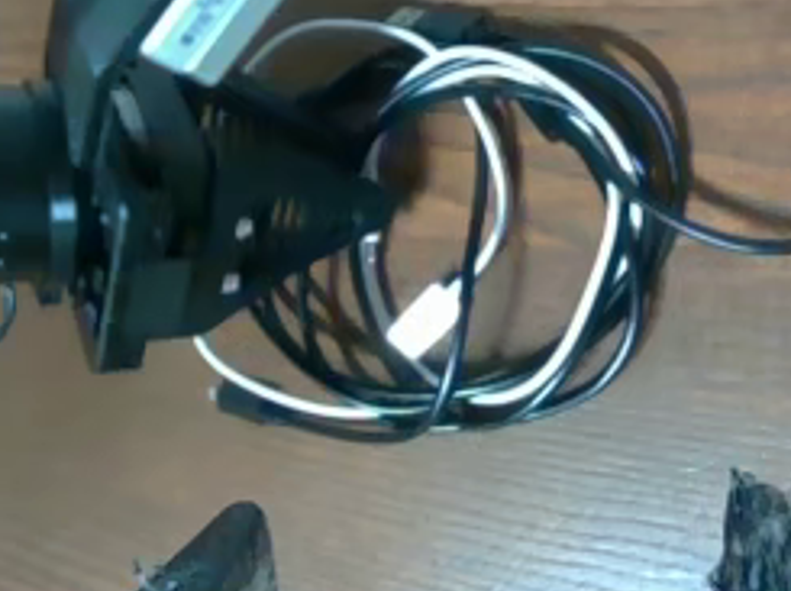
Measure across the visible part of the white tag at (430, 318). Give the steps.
True size ~ 3.0 cm
Endpoints: (398, 350), (458, 291)
Apparent size = sqrt((458 - 398)**2 + (350 - 291)**2) = 84 px
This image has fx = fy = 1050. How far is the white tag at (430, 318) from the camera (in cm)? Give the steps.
Distance from the camera = focal length * true size / apparent size = 1050 * 3.0 / 84 = 37.5 cm
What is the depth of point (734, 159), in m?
0.317
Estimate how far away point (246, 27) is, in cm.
28.0
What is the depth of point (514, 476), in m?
0.337
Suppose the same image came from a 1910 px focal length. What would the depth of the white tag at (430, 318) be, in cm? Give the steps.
Distance from the camera = focal length * true size / apparent size = 1910 * 3.0 / 84 = 68.2 cm
